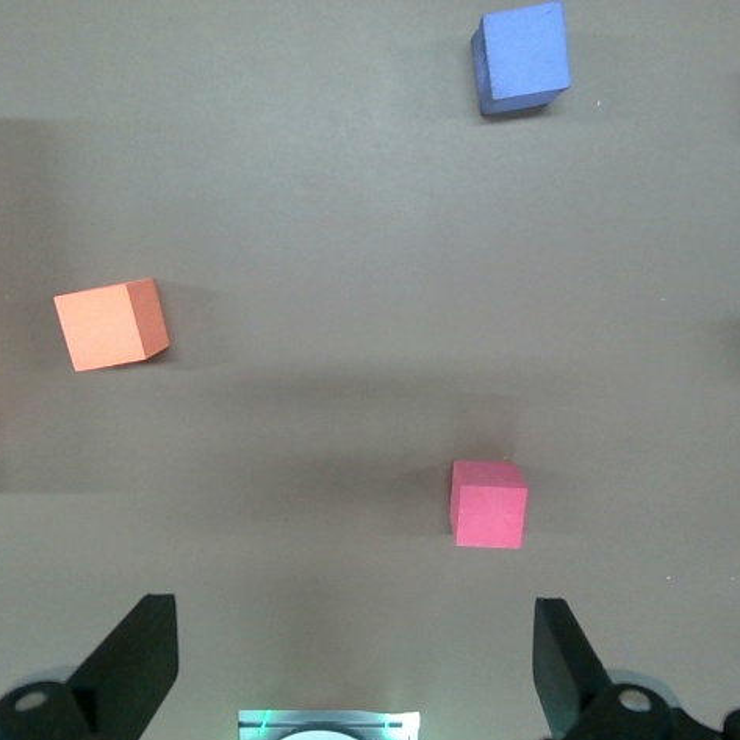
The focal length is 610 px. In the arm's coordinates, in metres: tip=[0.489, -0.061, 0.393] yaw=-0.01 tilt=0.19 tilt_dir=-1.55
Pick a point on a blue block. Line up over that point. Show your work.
Blue block: pixel (518, 46)
Where the gripper would land: (381, 331)
Error right in the picture ~ 0.107 m
Error up in the picture ~ 0.221 m
Picture right, in the arm's axes = (cos(yaw), sin(yaw)) = (cos(-0.01), sin(-0.01)) = (1.000, -0.010)
Picture up, in the arm's axes = (-sin(yaw), cos(yaw)) = (0.010, 1.000)
Move = error right * picture right + error up * picture up = 0.107 * (1.000, -0.010) + 0.221 * (0.010, 1.000) = (0.109, 0.220) m
New position = tip + move = (0.489, -0.061) + (0.109, 0.220) = (0.598, 0.159) m
Distance to move = sqrt(0.109**2 + 0.220**2) = 0.246 m
Already lined up (within 0.02 m)? 0.246 >= 0.02, so no
